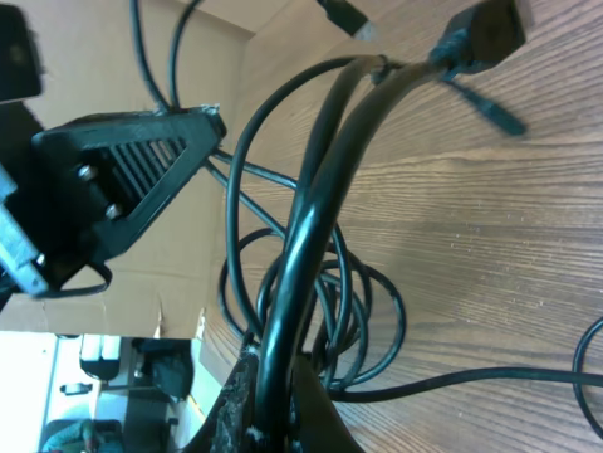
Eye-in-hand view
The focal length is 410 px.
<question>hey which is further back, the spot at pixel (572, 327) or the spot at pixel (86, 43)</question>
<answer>the spot at pixel (86, 43)</answer>
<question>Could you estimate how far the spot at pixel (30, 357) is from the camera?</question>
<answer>137.3 inches</answer>
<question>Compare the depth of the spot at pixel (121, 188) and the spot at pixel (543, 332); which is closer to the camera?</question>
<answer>the spot at pixel (121, 188)</answer>
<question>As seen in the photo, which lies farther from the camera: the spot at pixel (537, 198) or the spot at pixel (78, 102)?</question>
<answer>the spot at pixel (78, 102)</answer>
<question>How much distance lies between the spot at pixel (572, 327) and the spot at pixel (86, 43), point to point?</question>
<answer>37.6 inches</answer>
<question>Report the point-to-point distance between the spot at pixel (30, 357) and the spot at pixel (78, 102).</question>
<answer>140.7 inches</answer>
